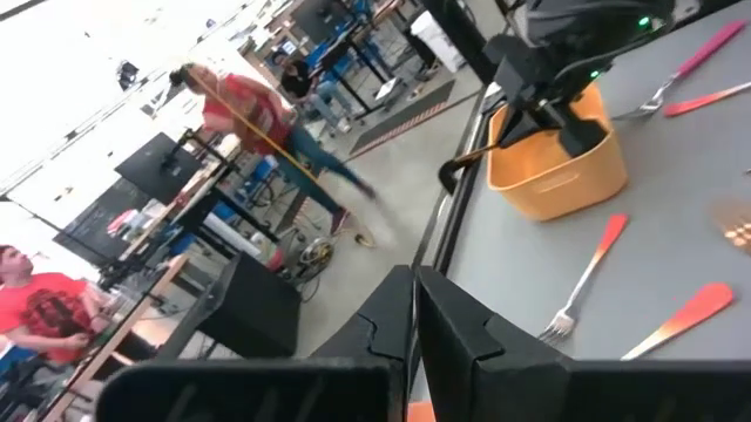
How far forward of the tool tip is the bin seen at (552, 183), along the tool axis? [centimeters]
30.1 cm

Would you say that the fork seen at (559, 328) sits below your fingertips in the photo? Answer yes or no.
yes

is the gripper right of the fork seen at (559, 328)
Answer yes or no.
no

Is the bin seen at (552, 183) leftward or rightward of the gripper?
right

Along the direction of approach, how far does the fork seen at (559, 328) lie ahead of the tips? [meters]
0.205 m

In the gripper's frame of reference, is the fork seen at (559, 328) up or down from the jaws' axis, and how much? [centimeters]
down by 16.9 cm

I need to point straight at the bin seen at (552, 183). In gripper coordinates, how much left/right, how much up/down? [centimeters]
right by 17.6 cm, down by 5.3 cm

